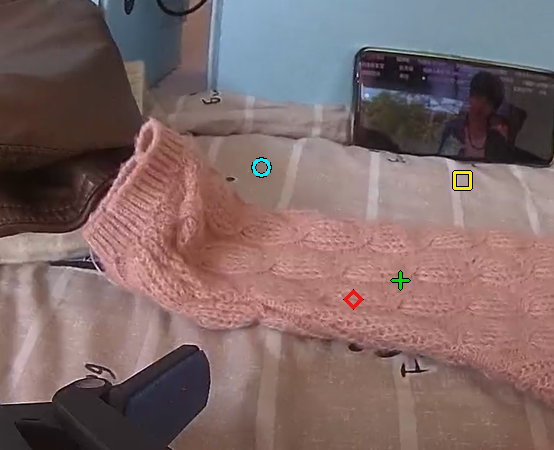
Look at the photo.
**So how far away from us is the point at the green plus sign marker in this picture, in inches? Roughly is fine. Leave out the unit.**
9

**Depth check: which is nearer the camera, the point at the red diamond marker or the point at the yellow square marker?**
point at the red diamond marker

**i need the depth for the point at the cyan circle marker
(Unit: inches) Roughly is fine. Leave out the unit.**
13

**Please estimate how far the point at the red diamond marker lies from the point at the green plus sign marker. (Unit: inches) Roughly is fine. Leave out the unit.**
1

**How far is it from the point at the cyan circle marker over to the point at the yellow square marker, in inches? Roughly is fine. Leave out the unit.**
5

